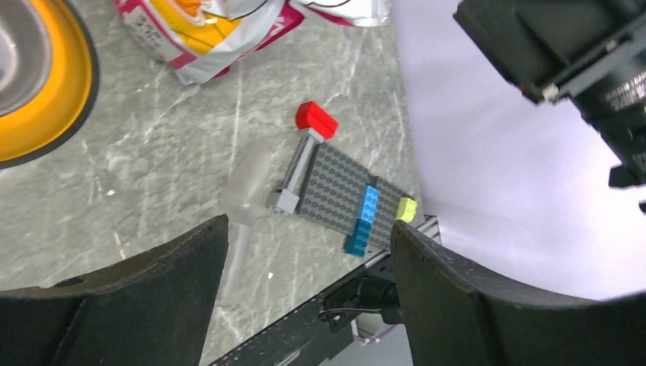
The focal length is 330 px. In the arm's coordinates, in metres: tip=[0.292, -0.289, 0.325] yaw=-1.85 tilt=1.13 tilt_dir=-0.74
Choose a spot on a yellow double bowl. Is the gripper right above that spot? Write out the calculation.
Yellow double bowl: pixel (48, 56)
Spot straight below the gripper: (134, 209)
Error right in the image ≈ -0.085 m
Error up in the image ≈ 0.138 m
Image right, in the arm's axes = (cos(yaw), sin(yaw)) = (cos(-1.85), sin(-1.85)) = (-0.276, -0.961)
Image up, in the arm's axes = (-sin(yaw), cos(yaw)) = (0.961, -0.276)
Move = error right * image right + error up * image up = -0.085 * (-0.276, -0.961) + 0.138 * (0.961, -0.276) = (0.156, 0.044) m
New position = tip + move = (0.292, -0.289) + (0.156, 0.044) = (0.448, -0.245) m
Length of the move = sqrt(0.156^2 + 0.044^2) = 0.162 m
Lined up (within 0.02 m)? 0.162 >= 0.02, so no
